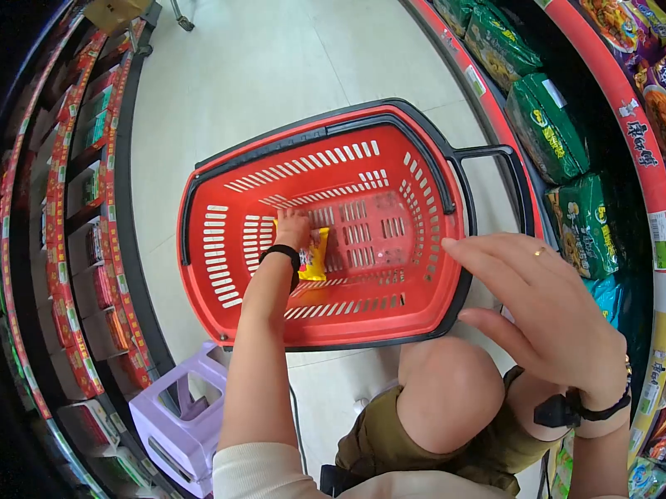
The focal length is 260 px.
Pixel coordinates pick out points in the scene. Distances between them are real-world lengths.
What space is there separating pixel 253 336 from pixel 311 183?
0.328 meters

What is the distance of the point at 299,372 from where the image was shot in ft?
2.413

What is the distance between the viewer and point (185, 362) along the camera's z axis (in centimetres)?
68.4

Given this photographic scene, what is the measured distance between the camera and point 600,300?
260 millimetres

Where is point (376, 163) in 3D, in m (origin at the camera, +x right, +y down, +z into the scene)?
(0.079, -0.162, 0.460)

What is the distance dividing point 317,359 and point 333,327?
41.8 cm

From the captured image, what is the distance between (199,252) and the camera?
456mm

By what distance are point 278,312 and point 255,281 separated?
5.6cm

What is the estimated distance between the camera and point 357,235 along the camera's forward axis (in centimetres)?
64.9

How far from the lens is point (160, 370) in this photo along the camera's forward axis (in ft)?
2.556

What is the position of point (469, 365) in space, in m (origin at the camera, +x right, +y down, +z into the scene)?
(0.137, 0.121, 0.218)

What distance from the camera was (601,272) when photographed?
0.262m

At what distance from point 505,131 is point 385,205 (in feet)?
1.134

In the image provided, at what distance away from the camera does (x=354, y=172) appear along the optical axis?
1.603 ft

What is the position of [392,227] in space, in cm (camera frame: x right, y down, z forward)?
(14.8, -5.6, 62.2)

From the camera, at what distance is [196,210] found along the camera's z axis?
0.438m
